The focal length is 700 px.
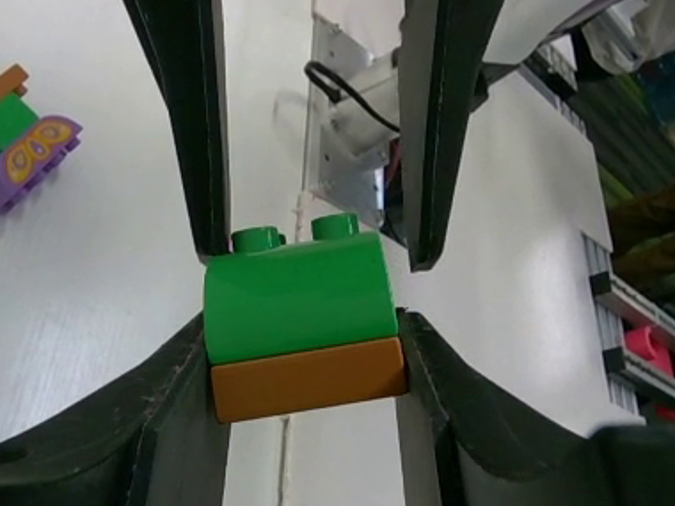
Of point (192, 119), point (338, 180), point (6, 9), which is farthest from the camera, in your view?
point (338, 180)

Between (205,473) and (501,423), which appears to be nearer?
(501,423)

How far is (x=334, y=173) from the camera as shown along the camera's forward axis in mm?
586

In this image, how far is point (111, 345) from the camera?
1.289 feet

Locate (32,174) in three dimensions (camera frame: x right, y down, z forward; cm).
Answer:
(-15.7, -4.0, 35.8)

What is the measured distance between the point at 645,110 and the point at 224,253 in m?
5.089

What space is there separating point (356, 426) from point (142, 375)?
0.416 metres

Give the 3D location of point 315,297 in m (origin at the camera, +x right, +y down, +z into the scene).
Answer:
(-0.004, 0.008, 0.121)

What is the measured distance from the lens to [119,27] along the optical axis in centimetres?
47.7

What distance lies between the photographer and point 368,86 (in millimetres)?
580

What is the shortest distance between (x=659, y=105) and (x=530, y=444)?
16.551ft

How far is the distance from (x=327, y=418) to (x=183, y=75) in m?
0.396

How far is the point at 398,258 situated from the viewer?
617 millimetres

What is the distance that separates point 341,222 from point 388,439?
41.6cm

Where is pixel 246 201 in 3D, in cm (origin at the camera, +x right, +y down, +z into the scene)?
(-6.7, -3.8, 50.9)

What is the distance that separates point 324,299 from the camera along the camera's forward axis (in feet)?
0.395

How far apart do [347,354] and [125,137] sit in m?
0.372

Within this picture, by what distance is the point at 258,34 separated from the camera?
0.588 meters

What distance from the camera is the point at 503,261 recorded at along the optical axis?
2.495 feet

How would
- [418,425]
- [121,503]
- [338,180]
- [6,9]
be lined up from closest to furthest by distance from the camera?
[121,503] → [418,425] → [6,9] → [338,180]

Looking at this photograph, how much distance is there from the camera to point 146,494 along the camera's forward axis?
0.270 ft

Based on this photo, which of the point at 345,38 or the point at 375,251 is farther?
the point at 345,38

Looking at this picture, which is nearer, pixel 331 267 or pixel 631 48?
pixel 331 267
